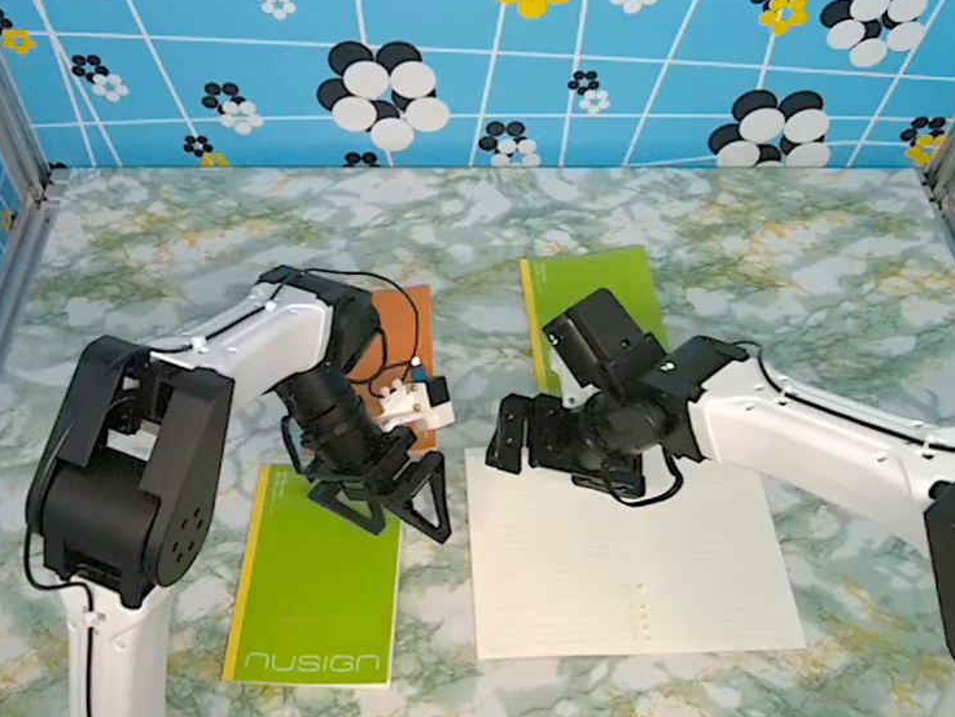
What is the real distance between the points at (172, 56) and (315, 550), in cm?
60.2
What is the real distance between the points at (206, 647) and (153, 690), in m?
0.23
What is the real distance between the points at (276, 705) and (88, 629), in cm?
31.1
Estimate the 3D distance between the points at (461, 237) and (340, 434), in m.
0.41
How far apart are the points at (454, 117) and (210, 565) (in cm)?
60.9
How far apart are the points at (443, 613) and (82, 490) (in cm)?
44.0
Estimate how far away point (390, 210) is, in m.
1.20
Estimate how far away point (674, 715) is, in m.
0.83
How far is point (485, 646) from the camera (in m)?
0.86
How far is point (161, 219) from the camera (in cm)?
119.3
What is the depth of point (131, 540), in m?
0.53
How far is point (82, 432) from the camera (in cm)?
55.4
